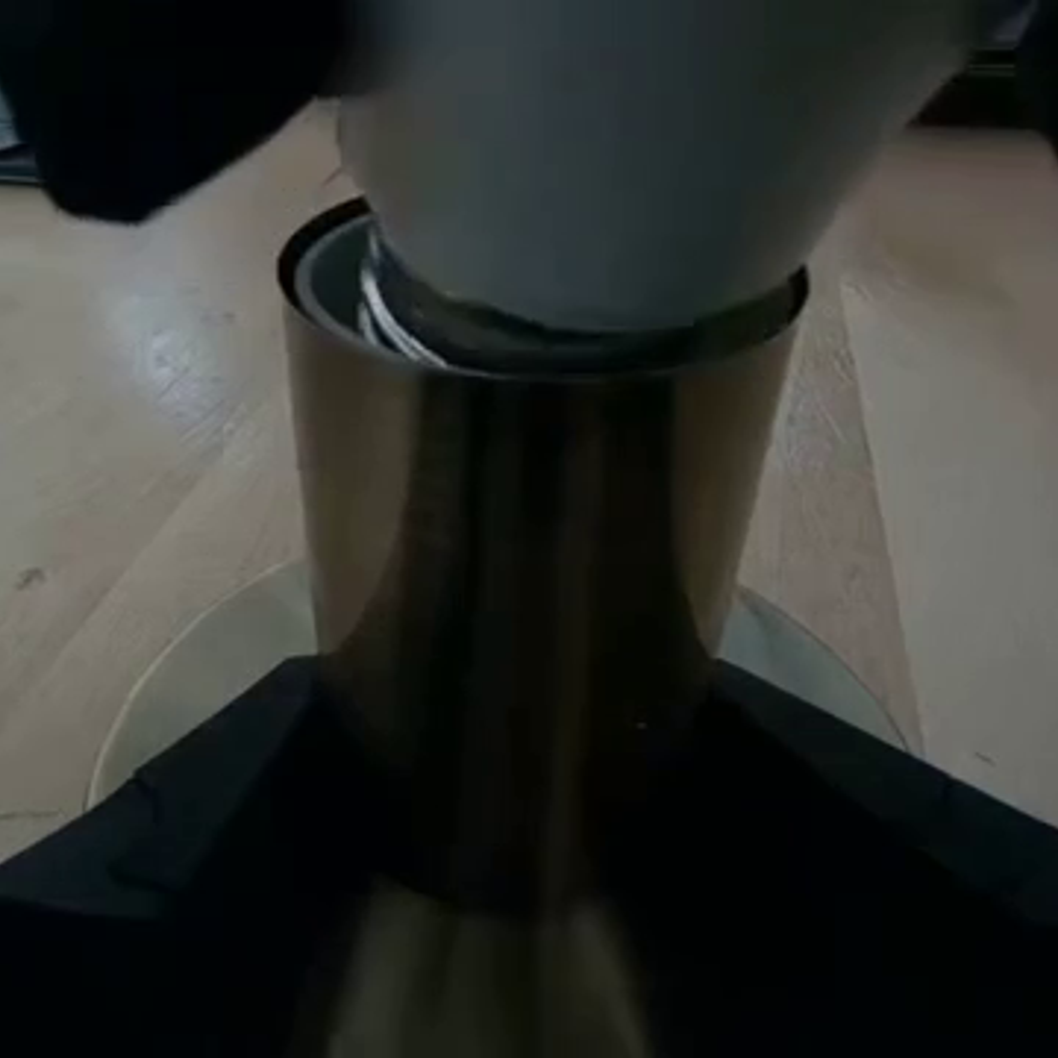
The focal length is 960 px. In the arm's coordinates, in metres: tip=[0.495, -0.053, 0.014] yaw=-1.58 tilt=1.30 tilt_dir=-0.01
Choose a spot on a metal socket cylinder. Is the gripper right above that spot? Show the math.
Metal socket cylinder: pixel (530, 559)
Going straight down, the gripper lands at: (495, 828)
Offset right in the image ≈ -0.002 m
Offset up in the image ≈ -0.021 m, ignoring height (the point only appears above the landing spot because of the viewpoint)
Image right, in the arm's axes = (cos(yaw), sin(yaw)) = (cos(-1.58), sin(-1.58)) = (-0.009, -1.000)
Image up, in the arm's axes = (-sin(yaw), cos(yaw)) = (1.000, -0.009)
Move = offset right * image right + offset up * image up = -0.002 * (-0.009, -1.000) + (-0.021) * (1.000, -0.009) = (-0.021, 0.002) m
New position = tip + move = (0.495, -0.053) + (-0.021, 0.002) = (0.474, -0.051) m
Length of the move = sqrt((-0.021)^2 + 0.002^2) = 0.021 m
Lined up (within 0.02 m)? 0.021 >= 0.02, so no
